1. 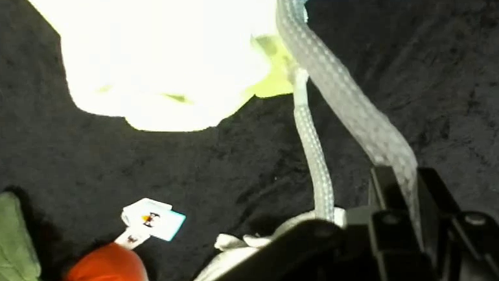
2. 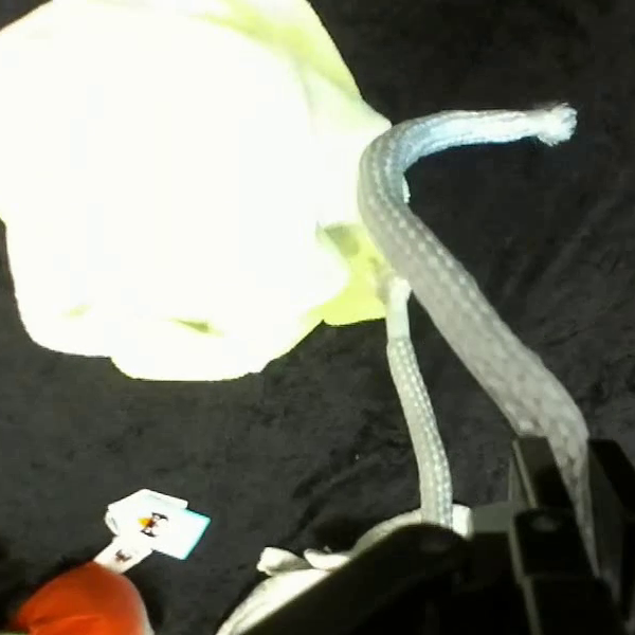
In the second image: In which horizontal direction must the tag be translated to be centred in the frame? right
